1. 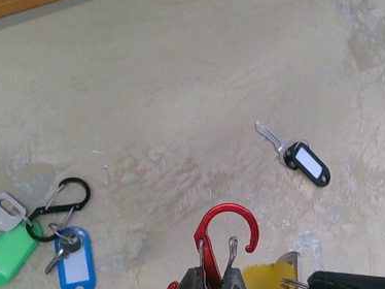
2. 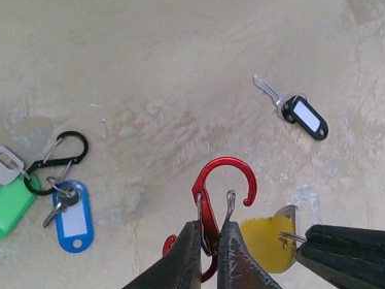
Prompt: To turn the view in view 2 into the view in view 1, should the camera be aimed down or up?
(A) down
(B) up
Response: B

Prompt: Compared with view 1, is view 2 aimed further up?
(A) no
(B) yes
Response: A

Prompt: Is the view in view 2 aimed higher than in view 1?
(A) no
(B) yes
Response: A

